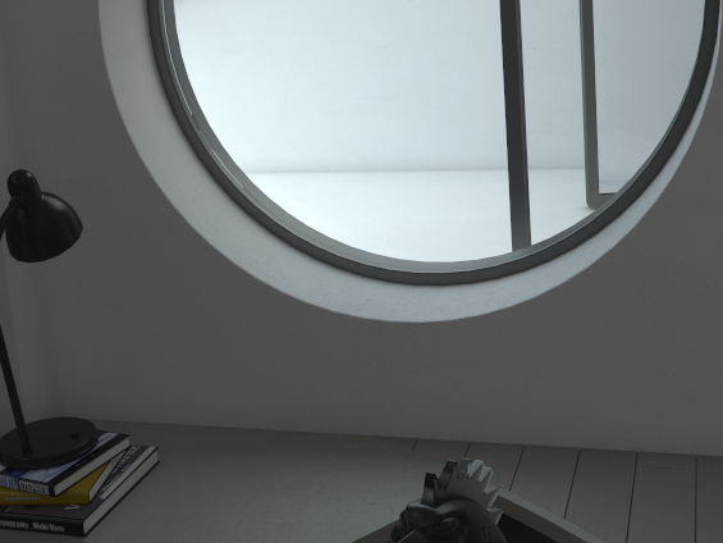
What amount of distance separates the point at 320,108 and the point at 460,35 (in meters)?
3.20

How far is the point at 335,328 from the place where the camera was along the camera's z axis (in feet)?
9.25

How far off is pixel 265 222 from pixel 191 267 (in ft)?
0.94

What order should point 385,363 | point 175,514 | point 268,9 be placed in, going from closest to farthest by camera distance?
point 175,514
point 385,363
point 268,9

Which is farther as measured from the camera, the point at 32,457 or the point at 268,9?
the point at 268,9

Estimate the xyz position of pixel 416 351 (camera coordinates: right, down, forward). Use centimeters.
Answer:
(13, 19, 278)

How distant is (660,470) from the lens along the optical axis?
2.59 m

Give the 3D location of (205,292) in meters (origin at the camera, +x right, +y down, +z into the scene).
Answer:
(-0.40, 0.05, 2.90)

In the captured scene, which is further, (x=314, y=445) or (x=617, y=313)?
(x=314, y=445)

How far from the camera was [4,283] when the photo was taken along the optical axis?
9.53 feet

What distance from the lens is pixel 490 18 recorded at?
22.4 m

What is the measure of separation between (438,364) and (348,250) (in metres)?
17.7

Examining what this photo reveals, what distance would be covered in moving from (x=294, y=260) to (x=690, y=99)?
3.55 feet

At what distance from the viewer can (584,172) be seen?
1538 inches

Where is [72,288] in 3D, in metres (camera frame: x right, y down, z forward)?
(-0.76, 0.04, 3.01)

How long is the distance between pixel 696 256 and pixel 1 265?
1.70 meters

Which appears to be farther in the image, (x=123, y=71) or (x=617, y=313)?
(x=123, y=71)

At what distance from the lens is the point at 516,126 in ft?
66.4

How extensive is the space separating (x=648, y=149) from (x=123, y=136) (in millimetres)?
46993

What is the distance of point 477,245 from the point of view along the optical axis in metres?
21.6

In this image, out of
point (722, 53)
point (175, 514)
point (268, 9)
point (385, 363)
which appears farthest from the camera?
point (268, 9)

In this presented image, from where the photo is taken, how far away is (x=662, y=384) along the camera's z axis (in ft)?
8.63

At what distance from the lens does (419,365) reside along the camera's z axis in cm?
279
